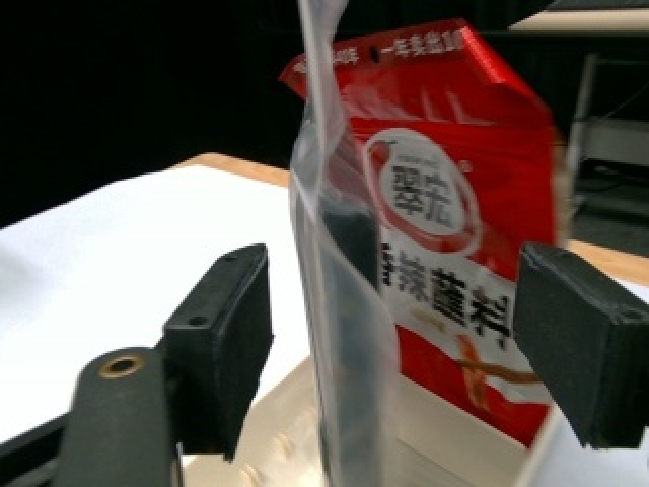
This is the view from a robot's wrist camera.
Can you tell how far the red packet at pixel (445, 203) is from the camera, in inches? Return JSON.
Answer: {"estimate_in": 7.7}
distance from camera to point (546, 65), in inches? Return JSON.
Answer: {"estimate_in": 70.0}
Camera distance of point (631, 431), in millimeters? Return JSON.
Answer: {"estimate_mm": 69}
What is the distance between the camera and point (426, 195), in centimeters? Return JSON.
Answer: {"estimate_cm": 20.4}
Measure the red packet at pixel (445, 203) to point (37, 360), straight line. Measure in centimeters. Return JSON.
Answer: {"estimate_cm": 36.9}
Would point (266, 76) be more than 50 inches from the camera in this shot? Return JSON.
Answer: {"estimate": true}
